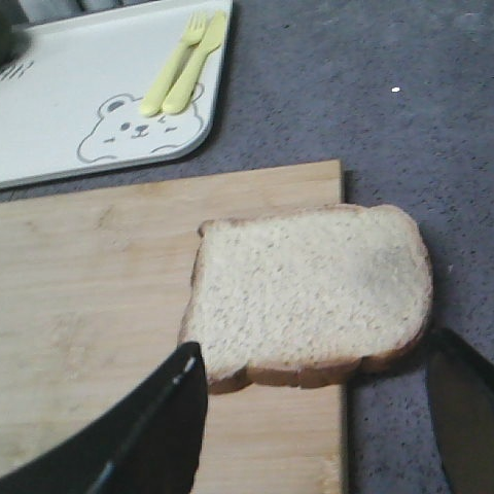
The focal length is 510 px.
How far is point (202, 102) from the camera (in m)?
0.46
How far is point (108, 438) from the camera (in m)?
0.08
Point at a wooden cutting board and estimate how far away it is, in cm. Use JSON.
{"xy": [89, 268], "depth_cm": 34.3}
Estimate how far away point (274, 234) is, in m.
0.31
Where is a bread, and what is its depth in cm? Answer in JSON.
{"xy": [308, 297], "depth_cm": 27.5}
